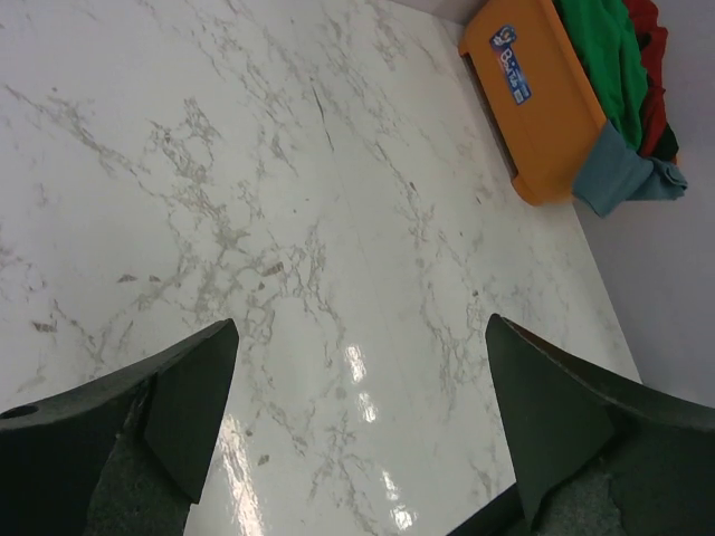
> Report the depth value at the point at <671, 104>. Use centimetres.
73.3cm
> How far is the point at <615, 417> from me, looking through this camera? Use centimetres.
7.2cm
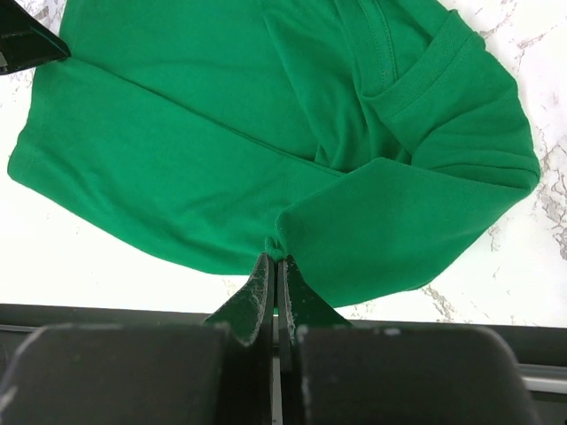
> Report the depth value at the point at <151, 68>. Use centimetres.
31.0cm
> How far is the point at <447, 281> from me, looking through this camera? Use centimetres.
26.5cm
